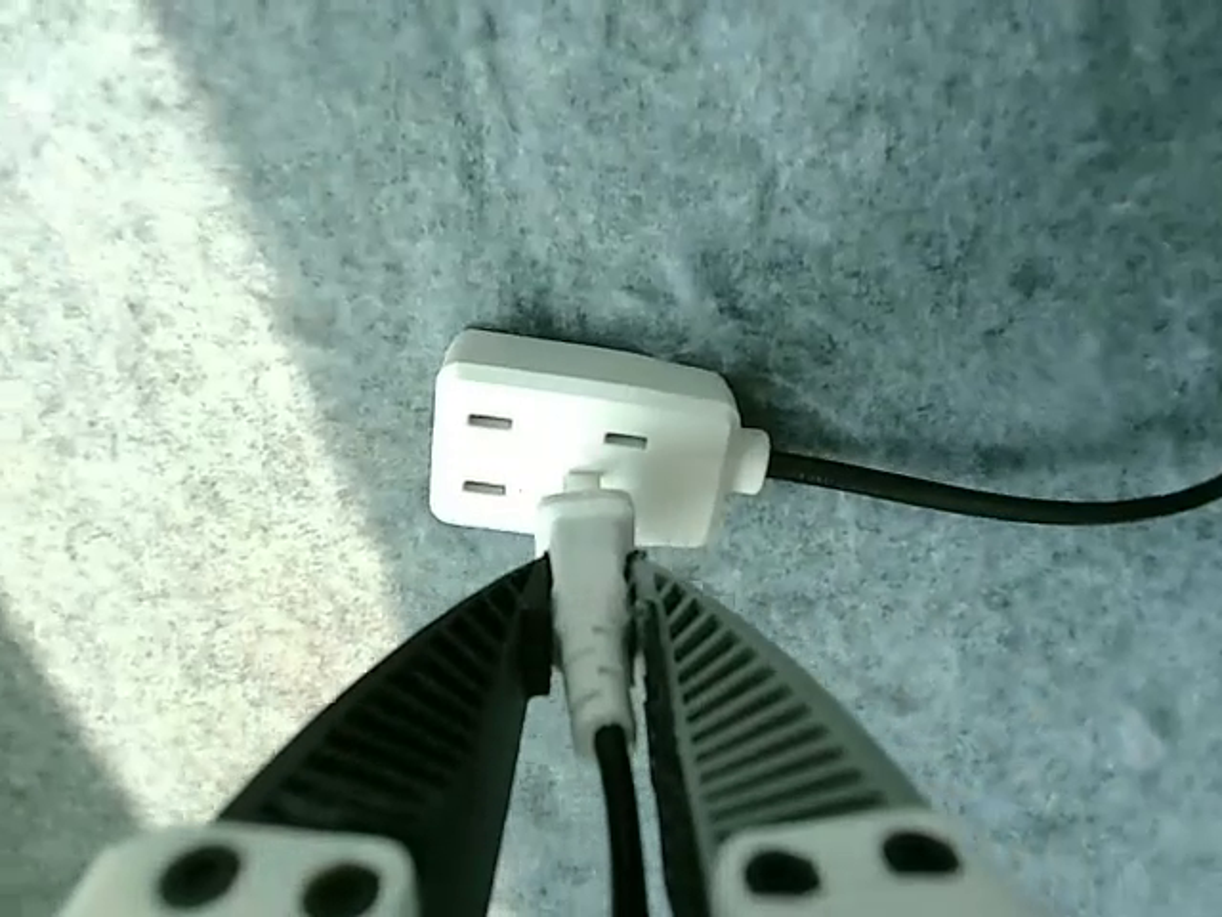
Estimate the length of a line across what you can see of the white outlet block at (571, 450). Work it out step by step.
Real span ≈ 5.7 cm
Endpoints: (432, 430), (763, 478)
Span in pixels = √((763 - 432)² + (478 - 430)²) = 334 px
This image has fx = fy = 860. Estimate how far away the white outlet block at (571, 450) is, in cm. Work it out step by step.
Distance from the camera = focal length × real span / span in pixels = 860 × 5.7 / 334 = 14.7 cm
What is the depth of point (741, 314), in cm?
14.8
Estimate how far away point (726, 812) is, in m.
0.080
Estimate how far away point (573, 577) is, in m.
0.124
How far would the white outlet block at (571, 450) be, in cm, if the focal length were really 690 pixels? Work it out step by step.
Distance from the camera = focal length × real span / span in pixels = 690 × 5.7 / 334 = 11.8 cm
